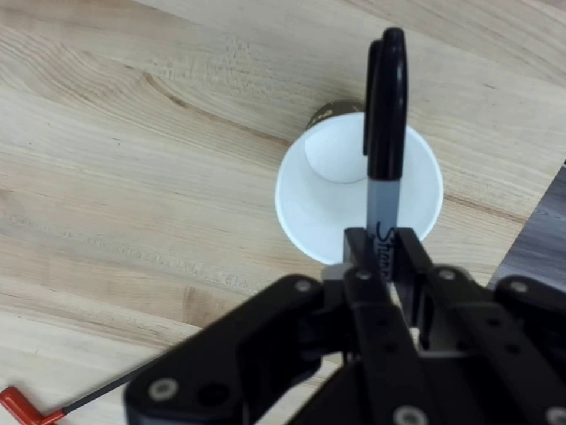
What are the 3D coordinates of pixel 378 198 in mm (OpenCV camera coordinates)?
(35, -5, 157)

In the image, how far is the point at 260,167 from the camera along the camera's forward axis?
13.26 inches

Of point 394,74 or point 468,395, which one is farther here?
point 394,74

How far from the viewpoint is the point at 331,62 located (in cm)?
30.0

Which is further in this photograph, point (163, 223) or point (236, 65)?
point (163, 223)

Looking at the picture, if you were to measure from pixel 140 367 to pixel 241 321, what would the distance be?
1.223 ft

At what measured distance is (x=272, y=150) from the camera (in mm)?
330

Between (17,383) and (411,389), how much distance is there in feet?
1.621

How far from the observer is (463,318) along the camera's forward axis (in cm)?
9.9

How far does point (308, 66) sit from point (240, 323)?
0.238 m

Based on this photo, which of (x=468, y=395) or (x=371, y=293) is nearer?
(x=468, y=395)

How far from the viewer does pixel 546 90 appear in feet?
0.982

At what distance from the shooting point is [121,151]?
33.8 cm

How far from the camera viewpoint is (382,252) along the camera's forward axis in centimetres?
16.3

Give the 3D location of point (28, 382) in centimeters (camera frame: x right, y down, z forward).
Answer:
(-25.6, 17.1, 44.8)

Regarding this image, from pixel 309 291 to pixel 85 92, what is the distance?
0.274 metres

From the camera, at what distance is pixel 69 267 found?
0.386 metres

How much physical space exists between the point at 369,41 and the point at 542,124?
0.470 feet

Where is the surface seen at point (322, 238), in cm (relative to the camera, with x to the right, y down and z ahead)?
(2.4, 1.6, 25.7)

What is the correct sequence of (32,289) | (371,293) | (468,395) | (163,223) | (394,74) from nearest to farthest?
(468,395) → (371,293) → (394,74) → (163,223) → (32,289)

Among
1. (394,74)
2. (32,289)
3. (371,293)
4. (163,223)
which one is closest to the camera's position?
(371,293)

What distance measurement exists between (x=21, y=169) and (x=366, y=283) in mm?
326

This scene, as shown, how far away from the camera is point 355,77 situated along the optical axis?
30.4 centimetres
